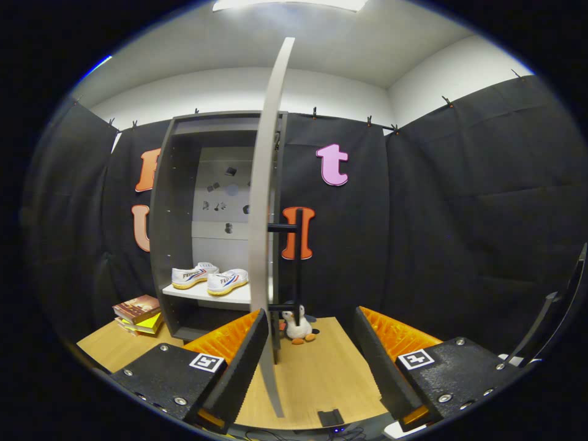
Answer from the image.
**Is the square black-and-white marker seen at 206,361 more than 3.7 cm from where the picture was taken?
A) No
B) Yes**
B

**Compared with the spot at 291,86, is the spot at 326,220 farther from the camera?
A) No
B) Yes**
A

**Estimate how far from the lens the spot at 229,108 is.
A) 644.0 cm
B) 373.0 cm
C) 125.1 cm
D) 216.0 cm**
C

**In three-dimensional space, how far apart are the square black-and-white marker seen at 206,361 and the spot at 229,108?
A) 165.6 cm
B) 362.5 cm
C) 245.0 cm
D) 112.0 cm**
A

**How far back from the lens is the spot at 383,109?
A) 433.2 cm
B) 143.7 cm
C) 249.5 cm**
B

